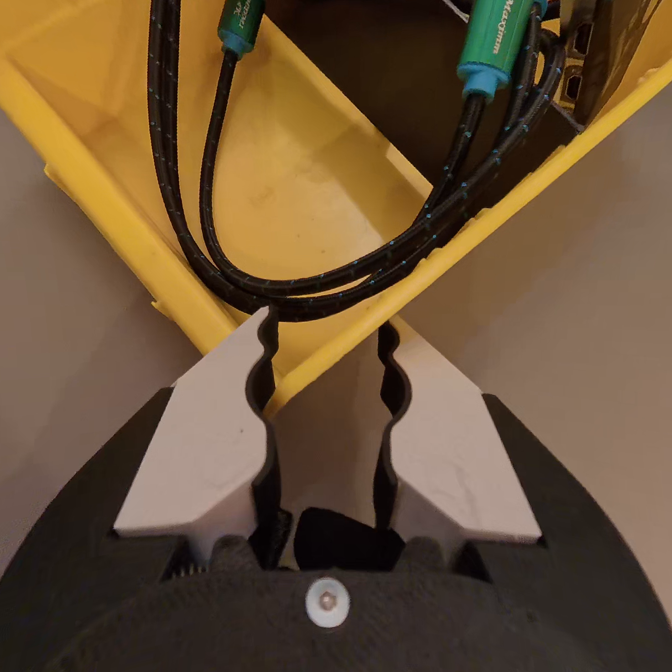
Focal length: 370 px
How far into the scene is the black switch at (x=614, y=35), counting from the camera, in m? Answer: 0.130 m
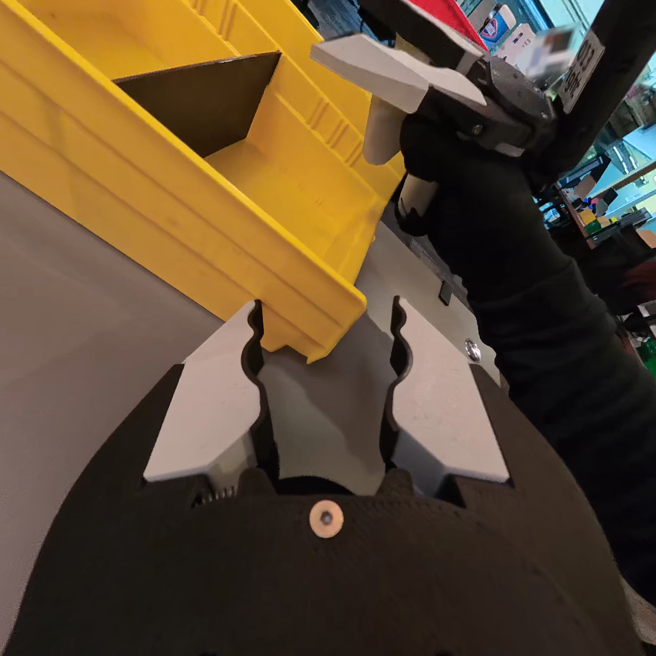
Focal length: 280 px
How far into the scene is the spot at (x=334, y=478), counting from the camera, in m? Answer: 0.186 m
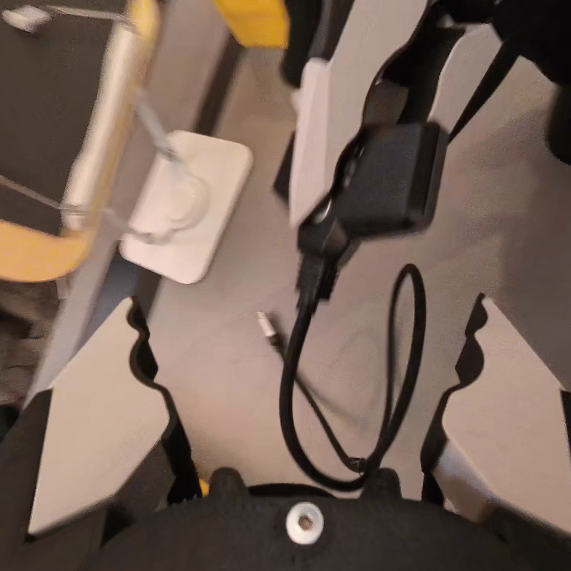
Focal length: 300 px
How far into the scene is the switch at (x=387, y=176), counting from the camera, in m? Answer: 0.118 m
